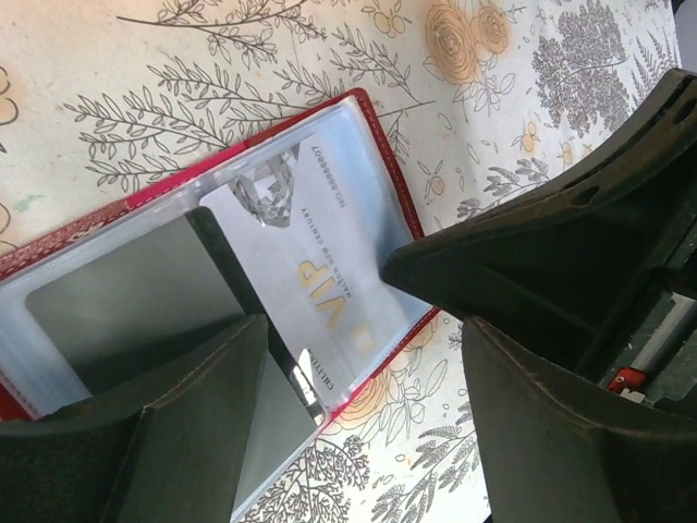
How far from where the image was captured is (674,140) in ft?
0.385

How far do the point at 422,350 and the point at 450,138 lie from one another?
10.5cm

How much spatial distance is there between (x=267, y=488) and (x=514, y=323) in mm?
106

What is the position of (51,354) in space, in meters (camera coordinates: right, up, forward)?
(-0.079, -0.025, 0.128)

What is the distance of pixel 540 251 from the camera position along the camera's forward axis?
155 mm

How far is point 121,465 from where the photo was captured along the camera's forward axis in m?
0.065

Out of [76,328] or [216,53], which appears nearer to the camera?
[76,328]

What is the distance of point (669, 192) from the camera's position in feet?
0.415

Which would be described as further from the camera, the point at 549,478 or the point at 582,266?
the point at 582,266

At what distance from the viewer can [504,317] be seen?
0.171 metres

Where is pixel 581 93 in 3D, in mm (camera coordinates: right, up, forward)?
(164, 118, 320)

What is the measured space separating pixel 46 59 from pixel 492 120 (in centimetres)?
20.6

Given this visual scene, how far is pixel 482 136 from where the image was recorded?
249 mm

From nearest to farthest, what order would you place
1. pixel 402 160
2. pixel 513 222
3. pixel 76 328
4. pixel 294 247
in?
pixel 76 328, pixel 513 222, pixel 294 247, pixel 402 160

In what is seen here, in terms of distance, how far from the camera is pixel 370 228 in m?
0.196

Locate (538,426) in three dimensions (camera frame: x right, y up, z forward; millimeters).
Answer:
(34, -30, 82)

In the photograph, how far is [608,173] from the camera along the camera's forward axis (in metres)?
0.137

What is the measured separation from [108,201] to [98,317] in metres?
0.034

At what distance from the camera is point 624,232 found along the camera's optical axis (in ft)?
0.455

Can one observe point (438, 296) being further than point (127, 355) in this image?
Yes

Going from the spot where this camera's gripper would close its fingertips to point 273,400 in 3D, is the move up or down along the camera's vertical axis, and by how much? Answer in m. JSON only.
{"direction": "down", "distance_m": 0.028}

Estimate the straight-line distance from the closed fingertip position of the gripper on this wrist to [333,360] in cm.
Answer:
3.8

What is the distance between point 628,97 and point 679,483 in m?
0.411

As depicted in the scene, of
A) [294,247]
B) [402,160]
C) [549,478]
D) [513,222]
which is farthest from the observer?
[402,160]

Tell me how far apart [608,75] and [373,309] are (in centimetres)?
29.5

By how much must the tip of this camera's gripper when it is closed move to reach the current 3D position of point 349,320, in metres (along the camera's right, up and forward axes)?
(-0.005, -0.003, 0.038)

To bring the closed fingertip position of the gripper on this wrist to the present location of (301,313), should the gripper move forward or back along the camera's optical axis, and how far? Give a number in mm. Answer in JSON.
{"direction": "forward", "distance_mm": 25}
